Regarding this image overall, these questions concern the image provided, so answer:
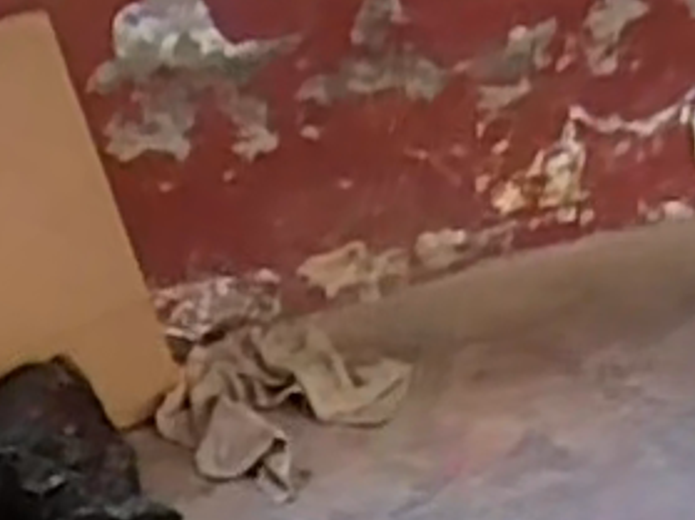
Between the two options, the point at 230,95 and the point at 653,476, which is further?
the point at 230,95

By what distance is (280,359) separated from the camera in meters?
1.88

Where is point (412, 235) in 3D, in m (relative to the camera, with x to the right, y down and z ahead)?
(0.093, -0.035, 2.062)

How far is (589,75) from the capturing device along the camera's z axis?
2088 millimetres

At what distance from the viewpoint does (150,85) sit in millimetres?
1876

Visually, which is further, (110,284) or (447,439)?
(110,284)

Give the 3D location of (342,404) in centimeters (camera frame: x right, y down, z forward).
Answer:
(-0.6, 17.6, 176.1)

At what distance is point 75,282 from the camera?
182.1 cm

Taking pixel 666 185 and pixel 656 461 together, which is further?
pixel 666 185

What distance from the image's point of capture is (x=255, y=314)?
79.32 inches

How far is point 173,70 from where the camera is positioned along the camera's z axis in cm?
189.0

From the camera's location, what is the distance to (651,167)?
2.19m

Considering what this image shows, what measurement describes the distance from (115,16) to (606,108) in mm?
734

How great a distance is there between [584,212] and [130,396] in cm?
74.7

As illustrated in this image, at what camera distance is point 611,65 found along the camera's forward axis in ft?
6.89

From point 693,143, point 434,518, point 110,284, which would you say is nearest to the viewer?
point 434,518

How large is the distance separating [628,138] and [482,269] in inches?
11.94

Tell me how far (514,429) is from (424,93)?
1.836ft

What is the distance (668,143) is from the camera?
2.17 metres

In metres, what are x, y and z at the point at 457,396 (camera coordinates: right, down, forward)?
(0.134, 0.168, 1.765)

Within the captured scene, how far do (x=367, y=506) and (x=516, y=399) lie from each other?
0.27 m

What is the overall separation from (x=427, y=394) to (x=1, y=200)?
0.56 m

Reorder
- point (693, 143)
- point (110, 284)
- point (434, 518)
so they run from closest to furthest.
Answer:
point (434, 518), point (110, 284), point (693, 143)
